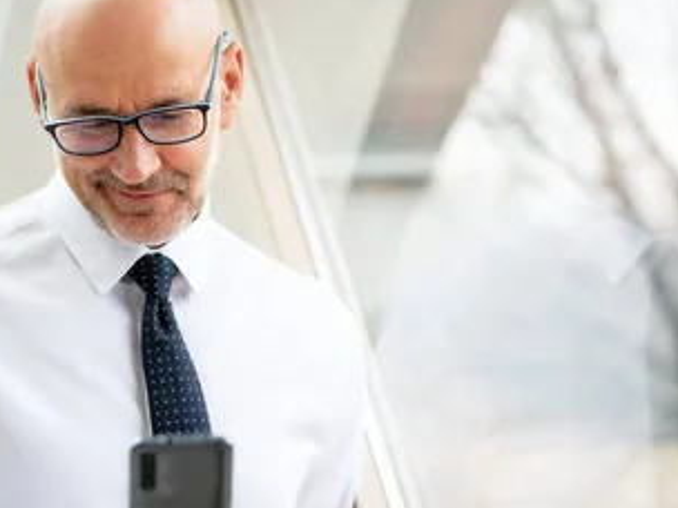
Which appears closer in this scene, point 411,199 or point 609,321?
point 609,321

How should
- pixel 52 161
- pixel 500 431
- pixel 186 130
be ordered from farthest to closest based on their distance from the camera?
1. pixel 52 161
2. pixel 500 431
3. pixel 186 130

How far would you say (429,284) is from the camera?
2351 millimetres

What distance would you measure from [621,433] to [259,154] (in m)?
0.96

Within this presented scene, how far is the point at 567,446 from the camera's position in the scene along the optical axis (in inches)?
80.8

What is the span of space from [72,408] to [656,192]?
2.26 feet

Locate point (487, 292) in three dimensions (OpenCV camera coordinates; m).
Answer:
(0.19, 0.05, 2.22)

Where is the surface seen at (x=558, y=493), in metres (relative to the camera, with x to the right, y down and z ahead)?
(0.27, 0.29, 2.07)

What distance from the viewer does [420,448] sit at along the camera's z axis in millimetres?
2372

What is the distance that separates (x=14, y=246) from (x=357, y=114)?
75 cm

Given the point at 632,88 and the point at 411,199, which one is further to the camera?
the point at 411,199

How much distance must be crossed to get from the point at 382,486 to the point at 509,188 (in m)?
0.48

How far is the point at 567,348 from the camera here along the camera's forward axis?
205cm

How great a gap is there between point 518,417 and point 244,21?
38.3 inches

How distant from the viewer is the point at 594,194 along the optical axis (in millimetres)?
1985

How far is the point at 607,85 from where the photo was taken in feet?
6.42

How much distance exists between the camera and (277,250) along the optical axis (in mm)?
2645

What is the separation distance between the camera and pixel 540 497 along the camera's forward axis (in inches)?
82.8

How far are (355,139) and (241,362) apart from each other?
646 millimetres

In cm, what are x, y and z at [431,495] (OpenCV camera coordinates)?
(13, 34, 235)

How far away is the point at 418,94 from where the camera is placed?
2424 millimetres

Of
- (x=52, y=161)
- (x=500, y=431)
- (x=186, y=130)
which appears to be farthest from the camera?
(x=52, y=161)

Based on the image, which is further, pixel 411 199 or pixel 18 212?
pixel 411 199
